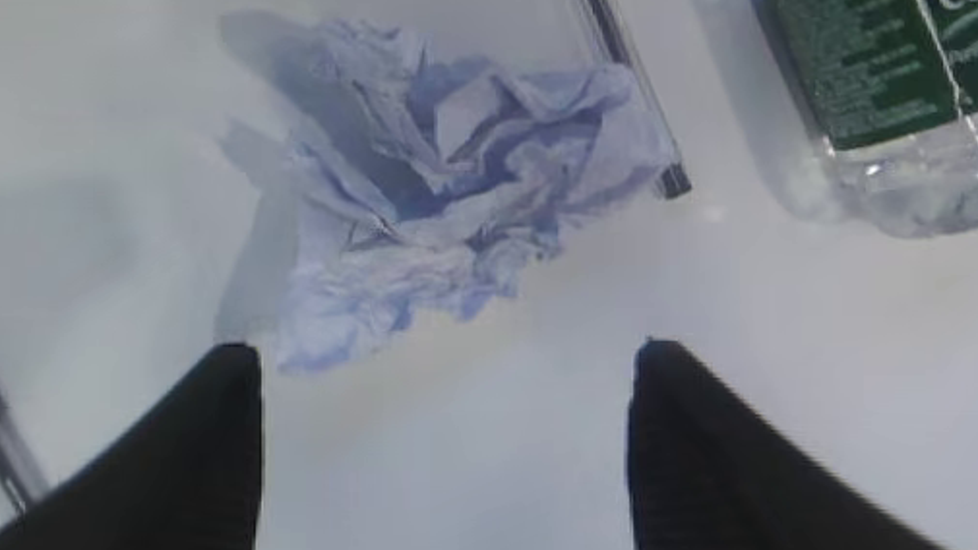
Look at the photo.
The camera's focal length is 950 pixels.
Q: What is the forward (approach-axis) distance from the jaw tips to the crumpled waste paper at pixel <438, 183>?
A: Approximately 4.5 inches
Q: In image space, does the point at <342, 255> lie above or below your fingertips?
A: Above
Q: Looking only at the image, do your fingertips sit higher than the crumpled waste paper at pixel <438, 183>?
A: No
